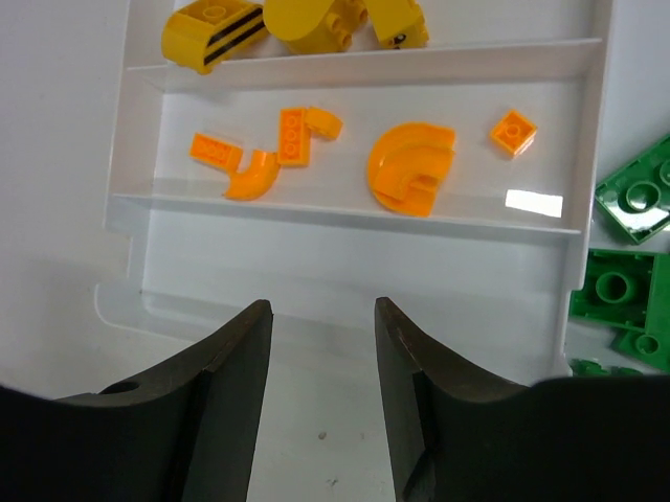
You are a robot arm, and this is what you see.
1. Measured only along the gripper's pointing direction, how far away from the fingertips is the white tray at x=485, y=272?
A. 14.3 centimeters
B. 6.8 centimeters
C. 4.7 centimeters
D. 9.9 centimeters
C
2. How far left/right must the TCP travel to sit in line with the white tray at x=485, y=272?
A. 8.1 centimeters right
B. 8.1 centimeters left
A
